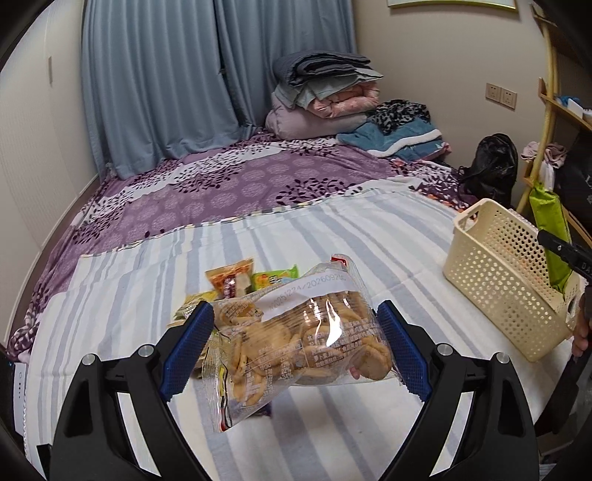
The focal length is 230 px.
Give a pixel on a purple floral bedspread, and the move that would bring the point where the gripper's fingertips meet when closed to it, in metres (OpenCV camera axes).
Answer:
(229, 185), offset (-0.247, -0.258, 0.714)

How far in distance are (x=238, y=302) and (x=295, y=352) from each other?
4.4 cm

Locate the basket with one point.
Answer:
(507, 274)

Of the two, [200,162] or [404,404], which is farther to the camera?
[200,162]

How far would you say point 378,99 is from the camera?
1093 millimetres

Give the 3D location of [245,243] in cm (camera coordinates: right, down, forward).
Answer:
(-10.2, 0.1, 47.2)

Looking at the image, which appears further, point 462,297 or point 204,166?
point 204,166

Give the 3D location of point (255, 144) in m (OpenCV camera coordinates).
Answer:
(-0.219, -0.562, 1.204)

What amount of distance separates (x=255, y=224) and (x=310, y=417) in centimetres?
51.2

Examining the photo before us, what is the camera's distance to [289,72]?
0.928 metres

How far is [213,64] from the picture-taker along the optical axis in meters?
0.919

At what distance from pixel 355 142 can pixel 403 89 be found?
1.820 ft

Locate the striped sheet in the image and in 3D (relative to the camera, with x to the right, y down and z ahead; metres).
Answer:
(333, 237), at (0.080, -0.011, 0.451)

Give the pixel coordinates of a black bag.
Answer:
[488,163]

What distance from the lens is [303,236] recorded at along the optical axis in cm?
46.9

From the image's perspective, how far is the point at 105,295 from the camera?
14.73 inches

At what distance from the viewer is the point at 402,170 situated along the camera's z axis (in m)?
0.885

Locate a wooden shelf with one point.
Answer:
(548, 124)

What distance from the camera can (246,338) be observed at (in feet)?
0.338

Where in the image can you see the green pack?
(549, 226)

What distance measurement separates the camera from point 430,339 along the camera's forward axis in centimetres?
7.4

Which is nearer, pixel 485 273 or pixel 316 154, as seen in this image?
pixel 485 273

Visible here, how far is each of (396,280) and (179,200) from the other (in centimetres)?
78.3
